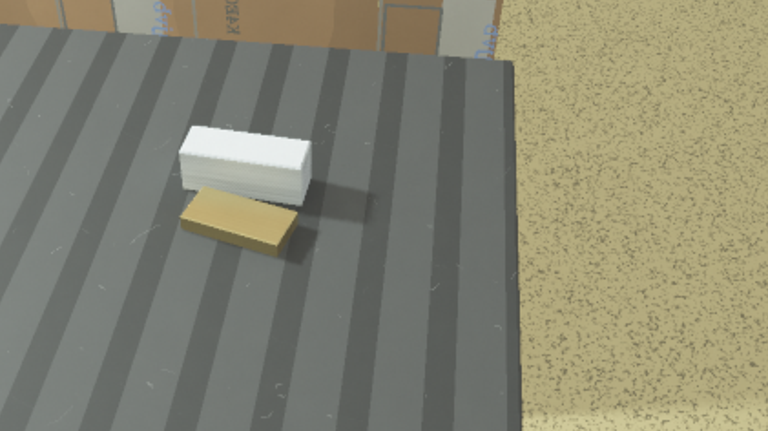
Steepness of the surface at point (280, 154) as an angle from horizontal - 1 deg
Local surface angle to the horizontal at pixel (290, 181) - 90 deg
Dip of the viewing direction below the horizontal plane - 42 deg
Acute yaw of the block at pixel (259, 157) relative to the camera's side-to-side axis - 9 deg
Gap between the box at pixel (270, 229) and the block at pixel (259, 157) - 5 mm
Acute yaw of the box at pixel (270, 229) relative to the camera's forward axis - 74 deg
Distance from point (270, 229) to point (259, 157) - 50 mm
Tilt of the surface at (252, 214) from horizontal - 0 deg
